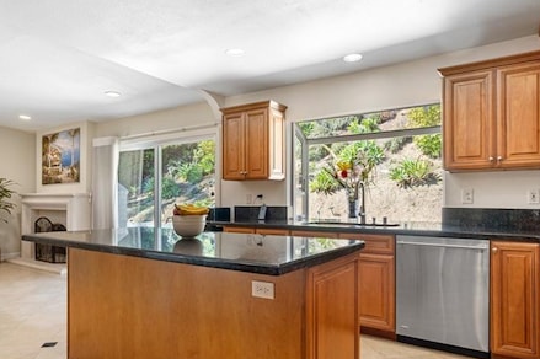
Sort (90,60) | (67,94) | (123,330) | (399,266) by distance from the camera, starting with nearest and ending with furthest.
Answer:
(123,330), (399,266), (90,60), (67,94)

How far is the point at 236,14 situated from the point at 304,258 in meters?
2.00

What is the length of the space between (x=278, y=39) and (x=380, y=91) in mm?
1203

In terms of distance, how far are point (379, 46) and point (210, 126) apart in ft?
8.51

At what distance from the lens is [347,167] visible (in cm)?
393

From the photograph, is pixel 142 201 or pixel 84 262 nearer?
pixel 84 262

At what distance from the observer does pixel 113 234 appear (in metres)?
2.60

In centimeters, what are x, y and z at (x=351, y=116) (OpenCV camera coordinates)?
(84, -65, 407)

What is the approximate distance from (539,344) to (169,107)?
5.01 m

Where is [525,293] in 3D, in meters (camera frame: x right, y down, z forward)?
(1.65, 0.74, 2.54)

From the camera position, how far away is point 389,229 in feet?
10.0

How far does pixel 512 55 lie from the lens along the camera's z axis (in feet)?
9.52

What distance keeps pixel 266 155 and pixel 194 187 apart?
1.67 m

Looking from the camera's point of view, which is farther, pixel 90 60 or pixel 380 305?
pixel 90 60

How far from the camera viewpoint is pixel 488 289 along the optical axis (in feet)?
8.75

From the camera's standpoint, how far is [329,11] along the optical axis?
2.76 meters

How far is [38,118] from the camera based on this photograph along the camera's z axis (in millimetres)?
6451

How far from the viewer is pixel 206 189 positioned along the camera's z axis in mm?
5315

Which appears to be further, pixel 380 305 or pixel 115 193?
pixel 115 193

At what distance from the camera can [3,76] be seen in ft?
15.3

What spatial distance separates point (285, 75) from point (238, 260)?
2.91 m

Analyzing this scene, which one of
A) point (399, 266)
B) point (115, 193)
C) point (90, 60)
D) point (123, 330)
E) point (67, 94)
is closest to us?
point (123, 330)

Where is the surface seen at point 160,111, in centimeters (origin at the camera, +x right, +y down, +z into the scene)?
(-168, -104, 587)
